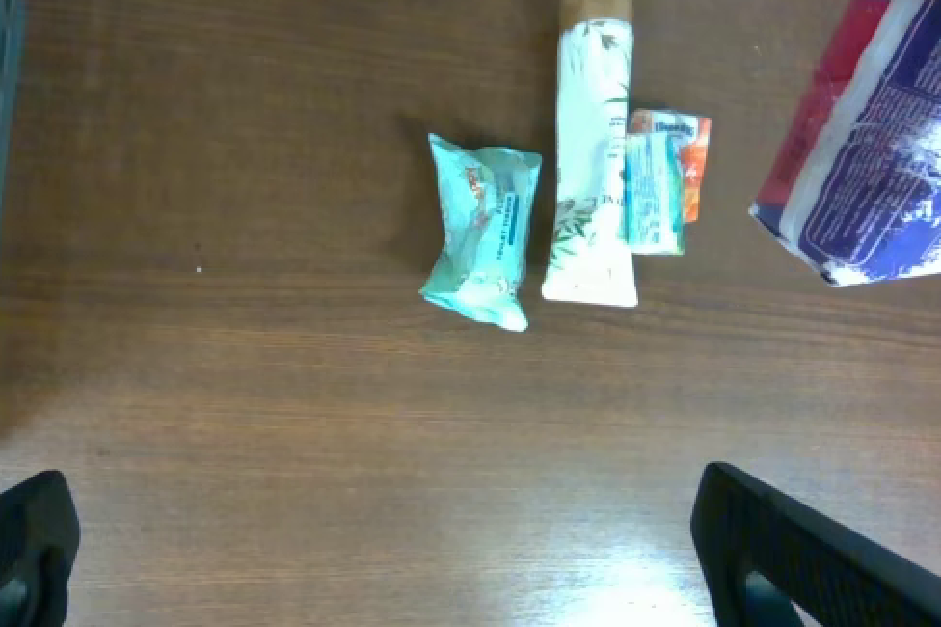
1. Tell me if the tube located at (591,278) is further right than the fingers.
yes
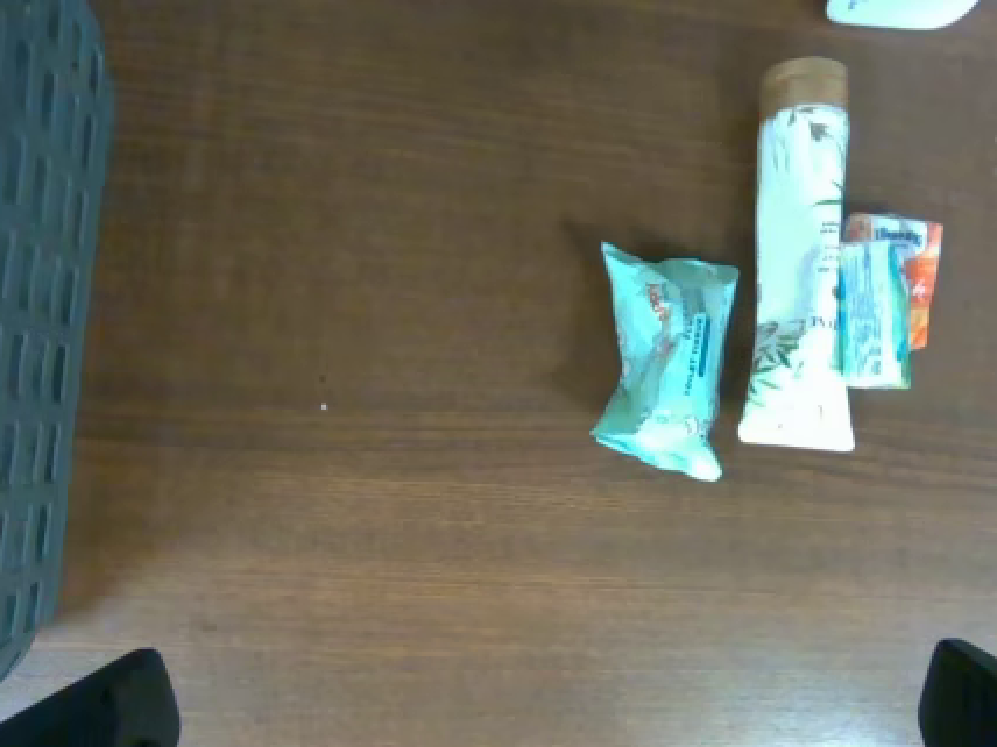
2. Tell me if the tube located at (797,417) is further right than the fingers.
yes
